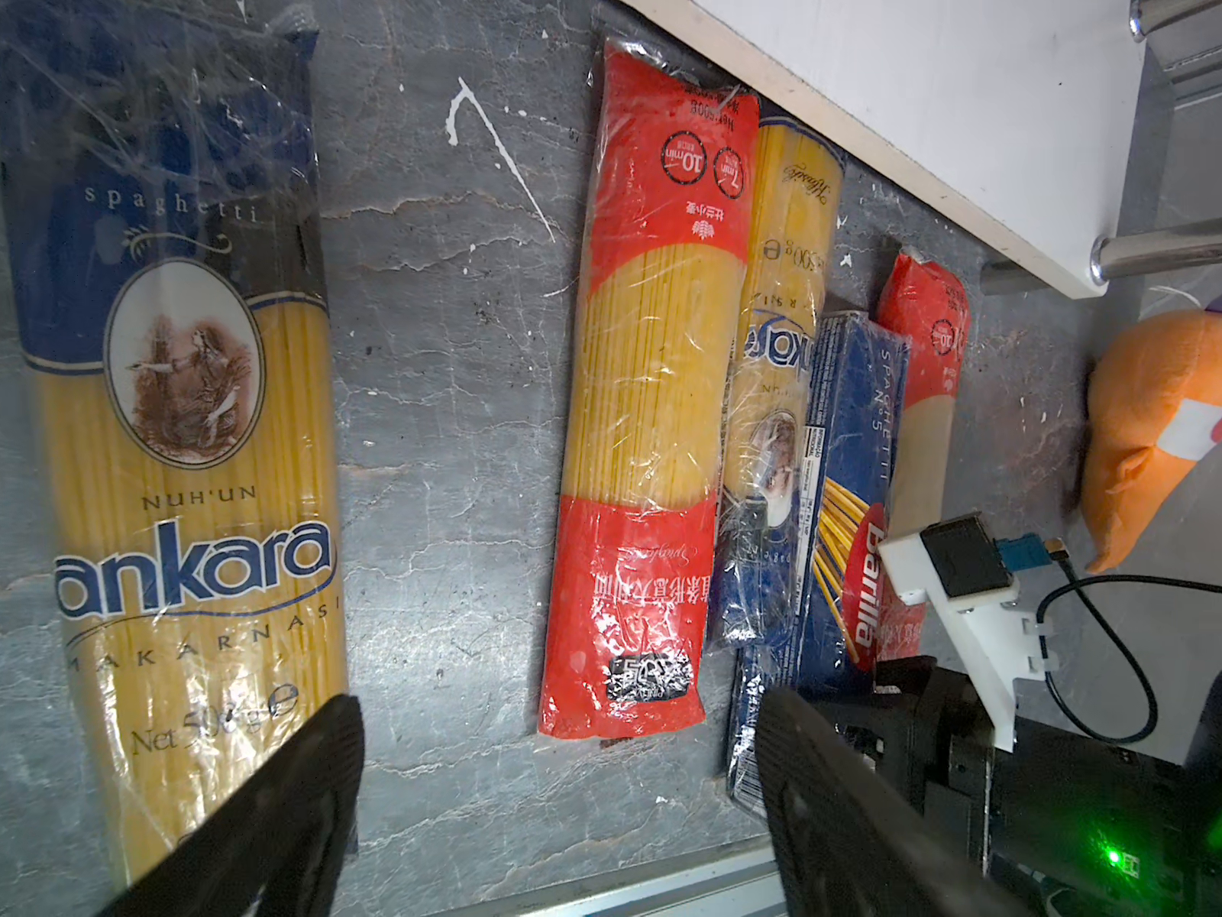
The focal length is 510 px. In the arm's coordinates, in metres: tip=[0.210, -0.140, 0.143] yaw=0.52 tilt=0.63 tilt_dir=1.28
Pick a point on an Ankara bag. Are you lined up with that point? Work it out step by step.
Ankara bag: at (180, 445)
Where the gripper would land if it went straight down: (405, 553)
Offset right in the image ≈ -0.070 m
Offset up in the image ≈ 0.046 m
Image right, in the arm's axes = (cos(yaw), sin(yaw)) = (cos(0.52), sin(0.52)) = (0.868, 0.497)
Image up, in the arm's axes = (-sin(yaw), cos(yaw)) = (-0.497, 0.868)
Move = offset right × image right + offset up × image up = -0.070 × (0.868, 0.497) + 0.046 × (-0.497, 0.868) = (-0.084, 0.005) m
New position = tip + move = (0.210, -0.140) + (-0.084, 0.005) = (0.126, -0.135) m
Distance to move = √((-0.084)² + 0.005²) = 0.084 m
Lined up (within 0.02 m)? 0.084 ≥ 0.02, so no
